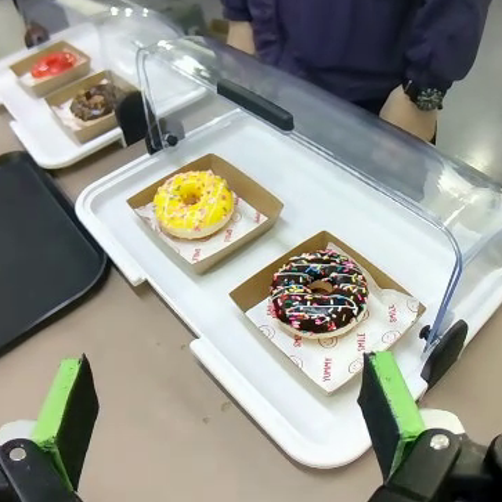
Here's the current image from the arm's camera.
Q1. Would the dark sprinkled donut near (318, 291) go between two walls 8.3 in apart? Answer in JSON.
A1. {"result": true}

